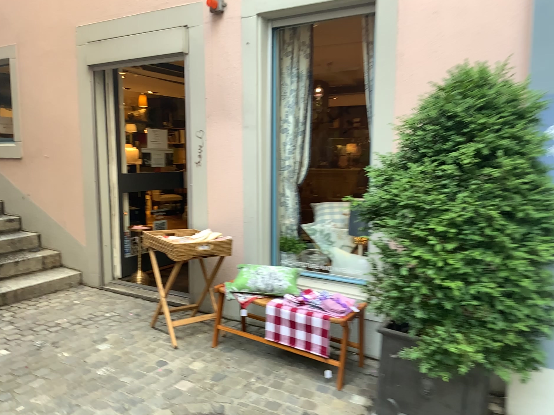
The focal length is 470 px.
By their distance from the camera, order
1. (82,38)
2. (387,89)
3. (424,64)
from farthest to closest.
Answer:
(82,38), (387,89), (424,64)

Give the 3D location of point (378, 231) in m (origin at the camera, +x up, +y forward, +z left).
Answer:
(-0.12, 2.38, -0.52)

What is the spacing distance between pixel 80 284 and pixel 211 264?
175 centimetres

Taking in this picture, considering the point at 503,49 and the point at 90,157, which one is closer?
the point at 503,49

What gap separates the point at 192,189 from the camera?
13.3 feet

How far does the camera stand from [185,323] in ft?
11.8

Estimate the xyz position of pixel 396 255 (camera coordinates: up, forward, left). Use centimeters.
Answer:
(-22, 209, -53)

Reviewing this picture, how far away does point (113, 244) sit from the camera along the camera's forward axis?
4.81 metres

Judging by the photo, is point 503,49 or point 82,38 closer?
point 503,49

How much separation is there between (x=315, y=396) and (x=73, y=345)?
1754mm

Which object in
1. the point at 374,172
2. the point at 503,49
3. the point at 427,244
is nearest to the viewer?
the point at 427,244

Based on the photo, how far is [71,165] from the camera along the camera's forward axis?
4.93 metres

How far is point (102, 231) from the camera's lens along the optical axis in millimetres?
4755

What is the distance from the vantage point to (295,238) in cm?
390

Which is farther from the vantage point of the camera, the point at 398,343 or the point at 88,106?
the point at 88,106

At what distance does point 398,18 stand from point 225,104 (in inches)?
57.2

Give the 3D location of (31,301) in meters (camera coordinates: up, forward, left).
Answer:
(-0.86, 4.25, 2.23)

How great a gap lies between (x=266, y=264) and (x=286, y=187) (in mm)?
644

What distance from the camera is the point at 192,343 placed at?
11.1 ft

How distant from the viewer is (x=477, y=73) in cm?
214

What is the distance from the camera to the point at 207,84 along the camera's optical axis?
3.73 meters

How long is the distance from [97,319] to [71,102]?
7.62ft

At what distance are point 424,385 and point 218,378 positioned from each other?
1.22 meters
